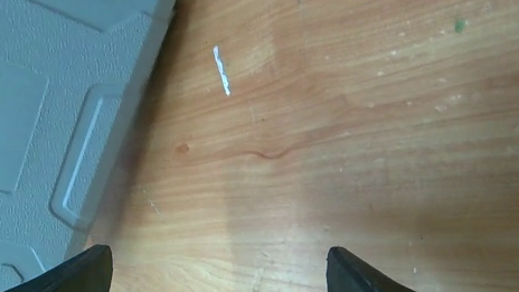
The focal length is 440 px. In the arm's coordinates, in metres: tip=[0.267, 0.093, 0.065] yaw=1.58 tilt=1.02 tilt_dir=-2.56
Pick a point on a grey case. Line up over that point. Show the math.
Grey case: pixel (21, 40)
Where the gripper would land: (303, 239)
Offset right in the picture ≈ -0.099 m
Offset up in the picture ≈ 0.087 m
Picture right, in the arm's axes = (cos(yaw), sin(yaw)) = (cos(1.58), sin(1.58)) = (-0.009, 1.000)
Picture up, in the arm's axes = (-sin(yaw), cos(yaw)) = (-1.000, -0.009)
Move = offset right × picture right + offset up × picture up = -0.099 × (-0.009, 1.000) + 0.087 × (-1.000, -0.009) = (-0.086, -0.100) m
Goal = tip + move = (0.267, 0.093) + (-0.086, -0.100) = (0.181, -0.007) m
Distance to move = √((-0.086)² + (-0.100)²) = 0.132 m
Already lined up (within 0.02 m)? 0.132 ≥ 0.02, so no
